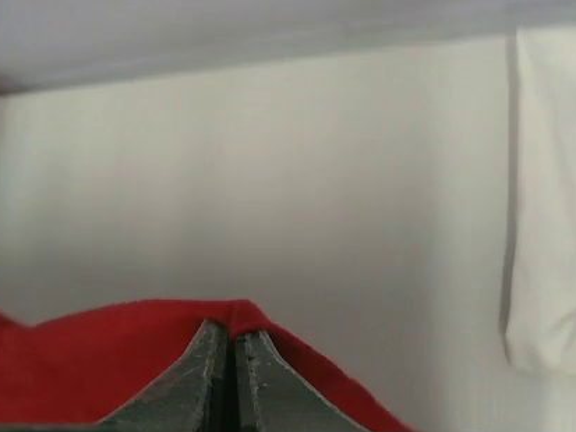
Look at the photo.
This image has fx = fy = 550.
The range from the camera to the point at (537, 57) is 391 mm.
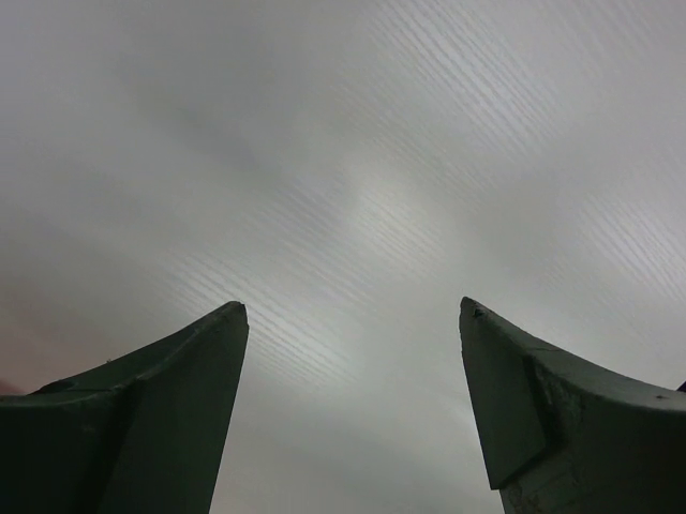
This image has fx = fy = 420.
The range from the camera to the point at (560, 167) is 255 mm.
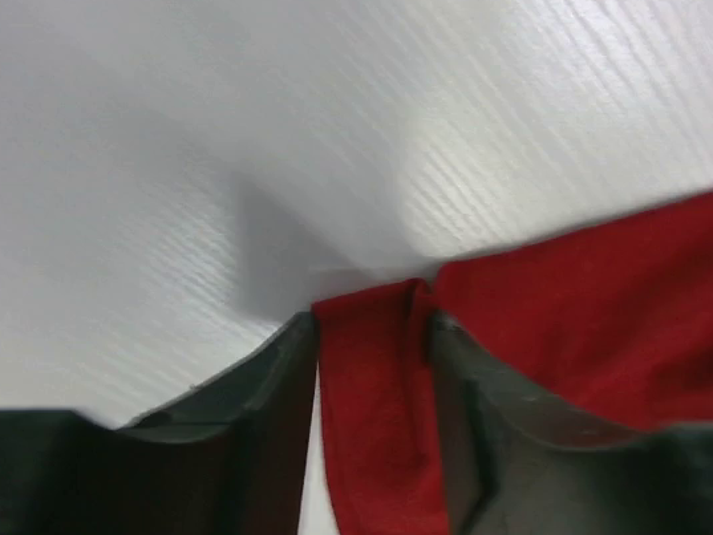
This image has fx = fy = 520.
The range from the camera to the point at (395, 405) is 158 mm.
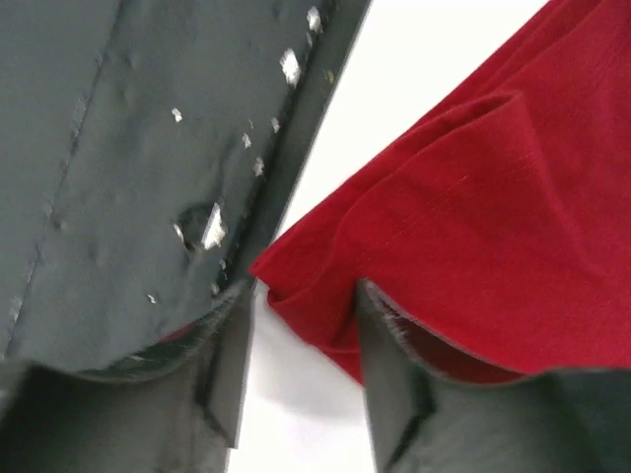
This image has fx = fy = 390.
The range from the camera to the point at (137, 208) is 133 mm.
